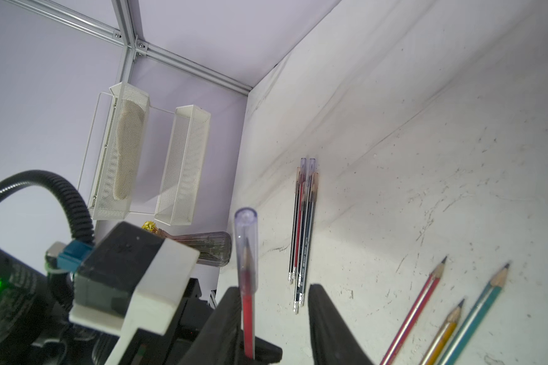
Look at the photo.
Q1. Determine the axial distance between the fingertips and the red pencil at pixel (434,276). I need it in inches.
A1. 2.6 in

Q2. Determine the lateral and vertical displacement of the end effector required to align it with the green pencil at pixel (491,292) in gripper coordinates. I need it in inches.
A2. Right: 6.2 in; down: 2.0 in

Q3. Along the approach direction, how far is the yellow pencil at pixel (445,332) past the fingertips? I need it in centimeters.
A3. 3.8 cm

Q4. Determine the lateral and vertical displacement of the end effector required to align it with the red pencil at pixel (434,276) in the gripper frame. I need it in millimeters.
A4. Right: 140 mm; down: 66 mm

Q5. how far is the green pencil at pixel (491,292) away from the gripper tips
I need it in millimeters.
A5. 171 mm

